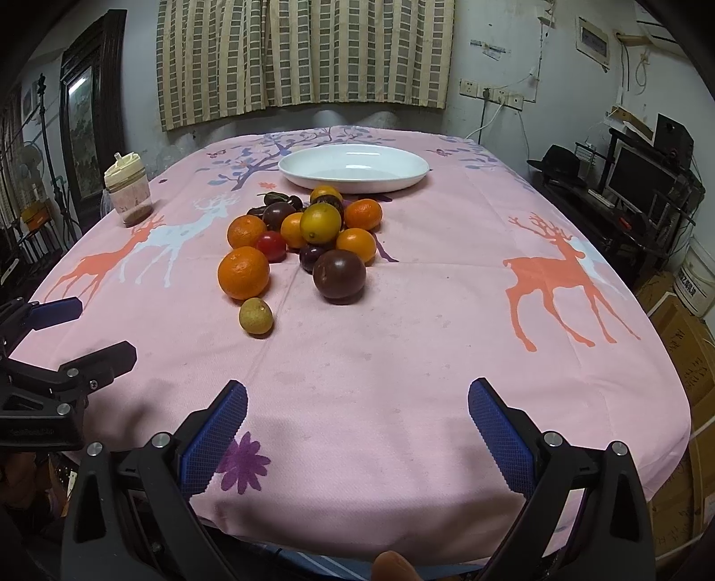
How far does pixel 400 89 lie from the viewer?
847mm

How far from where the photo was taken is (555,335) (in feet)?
0.618

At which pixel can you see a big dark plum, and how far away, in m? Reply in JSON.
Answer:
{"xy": [338, 274], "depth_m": 0.200}

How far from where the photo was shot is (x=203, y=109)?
0.922 meters

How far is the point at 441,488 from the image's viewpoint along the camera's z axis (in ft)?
0.367

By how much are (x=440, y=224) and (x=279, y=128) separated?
1.179m

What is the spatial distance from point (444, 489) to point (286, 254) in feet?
0.789

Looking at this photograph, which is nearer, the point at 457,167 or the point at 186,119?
the point at 457,167

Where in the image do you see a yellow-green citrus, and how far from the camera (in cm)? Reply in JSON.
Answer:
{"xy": [320, 222], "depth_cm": 22.7}

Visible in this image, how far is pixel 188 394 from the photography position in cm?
14.7

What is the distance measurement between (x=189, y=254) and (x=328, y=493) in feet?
0.936

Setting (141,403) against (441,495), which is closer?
(441,495)

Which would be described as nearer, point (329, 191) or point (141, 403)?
point (141, 403)

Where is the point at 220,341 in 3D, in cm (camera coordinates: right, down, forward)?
(-10.2, 2.7, 18.4)

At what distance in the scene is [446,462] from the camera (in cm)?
12.2

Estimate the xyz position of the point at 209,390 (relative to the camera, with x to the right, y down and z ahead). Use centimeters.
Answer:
(-9.5, 5.5, 15.1)

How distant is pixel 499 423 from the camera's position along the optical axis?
79mm

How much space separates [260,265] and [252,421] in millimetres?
122

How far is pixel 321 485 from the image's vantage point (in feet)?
0.370

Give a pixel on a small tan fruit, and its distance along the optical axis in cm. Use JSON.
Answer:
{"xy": [256, 315], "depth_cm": 18.2}
